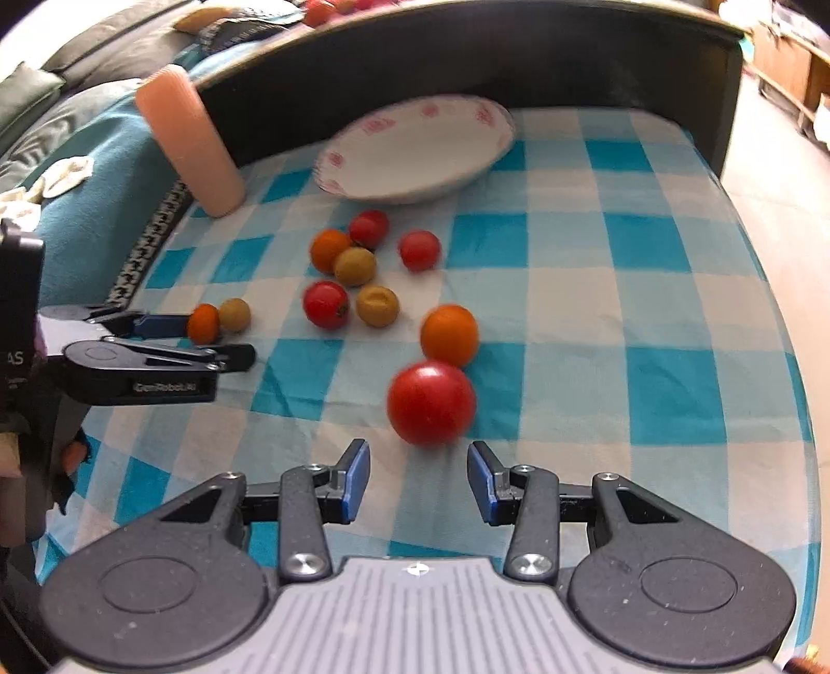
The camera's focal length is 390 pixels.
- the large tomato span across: 4 cm
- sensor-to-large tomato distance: 17 cm
